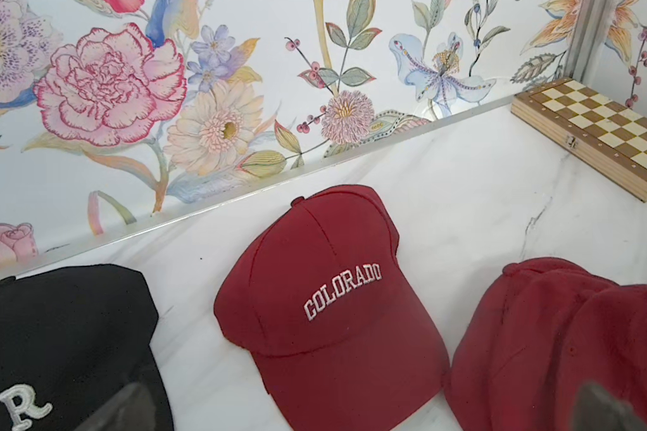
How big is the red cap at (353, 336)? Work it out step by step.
Actual size ≈ 18.9 cm
Opposite edges: (272, 225), (409, 414)
Size in the image = √((409 - 272)² + (414 - 225)²) = 233 px
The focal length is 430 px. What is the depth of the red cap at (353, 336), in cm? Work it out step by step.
Depth = focal length · actual size / size in the image = 430 · 18.9 / 233 = 34.9 cm
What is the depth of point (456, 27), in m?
0.664
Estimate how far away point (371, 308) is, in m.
0.382
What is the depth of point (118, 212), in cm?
55.0
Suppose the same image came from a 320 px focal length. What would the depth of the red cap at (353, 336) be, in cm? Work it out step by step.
Depth = focal length · actual size / size in the image = 320 · 18.9 / 233 = 26.0 cm
